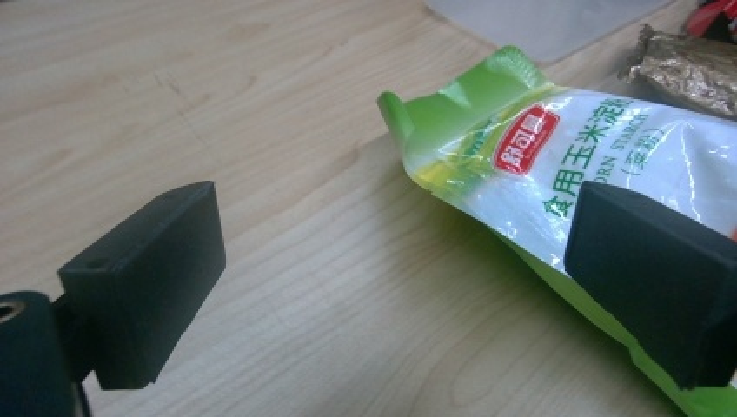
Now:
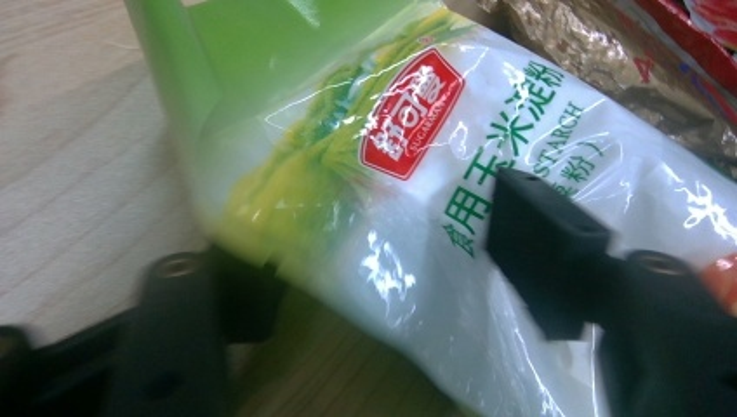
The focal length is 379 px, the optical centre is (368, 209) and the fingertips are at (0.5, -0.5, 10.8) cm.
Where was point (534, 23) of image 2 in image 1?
[673, 83]
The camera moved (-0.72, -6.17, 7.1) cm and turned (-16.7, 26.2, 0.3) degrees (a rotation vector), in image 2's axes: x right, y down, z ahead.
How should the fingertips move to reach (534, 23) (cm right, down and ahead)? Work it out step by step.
Same point in image 1: (673, 83)
Lens distortion: small
Corrected for the turn = (673, 83) rotated by (16.7, -26.2, -0.3) degrees = (472, -13)
Disparity in x = 472 - 534 = -62 px
Pixels from centre = 472 - 368 = 104 px
Depth = (focal length * move right - pixels from centre * move ahead) / disparity = (379 * (-0.72) - 104 * 7.1) / (-62) = (-272.88 - 738.4) / (-62) = -1011.28 / (-62) = 16.3 cm
Right of the camera = (x - centre x) * depth / focal length = (534 - 368) * 16.3 / 379 = 7.1 cm
Down from the camera = (y - centre y) * depth / focal length = (23 - 209) * 16.3 / 379 = -8.0 cm
From the fingertips = (right, down, depth) - fingertips = (7.1, -8.0, 16.3) - (0.5, -0.5, 10.8) = (6.6, -7.5, 5.5) cm
Would the fingertips close on that exact spot? no
